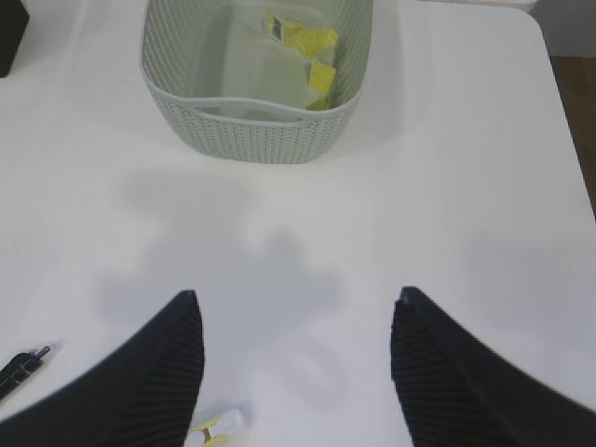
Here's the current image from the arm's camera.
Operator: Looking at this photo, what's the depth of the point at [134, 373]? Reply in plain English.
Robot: Looking through the camera, the point at [134, 373] is about 7.9 centimetres away.
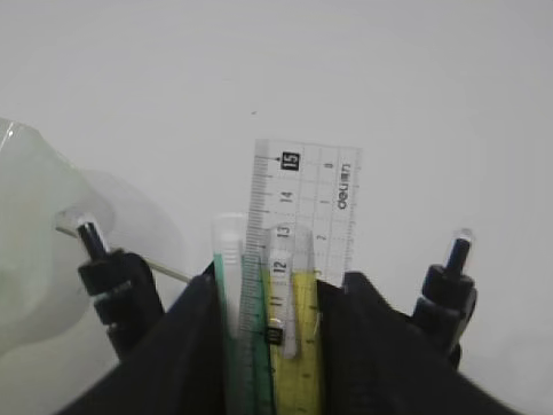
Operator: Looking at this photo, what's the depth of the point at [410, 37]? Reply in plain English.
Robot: Looking through the camera, the point at [410, 37] is about 55.1 centimetres away.
